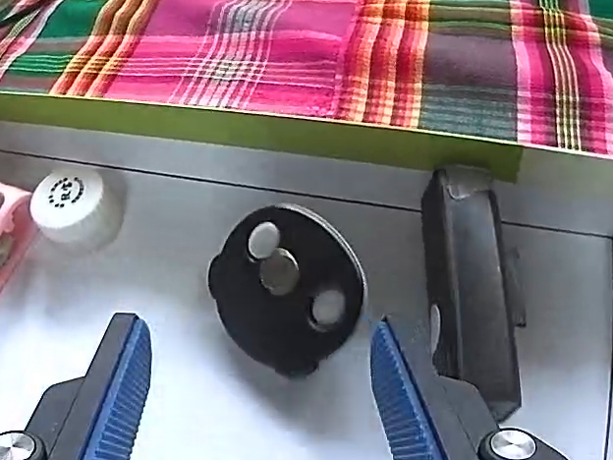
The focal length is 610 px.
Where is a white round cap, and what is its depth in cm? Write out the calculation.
Pixel: (76, 208)
Edge pixels: (48, 238), (106, 180)
Apparent size = sqrt((106 - 48)**2 + (238 - 180)**2) = 82 px
True size ~ 2.6 cm
Depth = focal length * true size / apparent size = 610 * 2.6 / 82 = 19.3 cm
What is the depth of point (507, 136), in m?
0.20
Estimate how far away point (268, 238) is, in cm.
16.2
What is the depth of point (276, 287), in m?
0.15
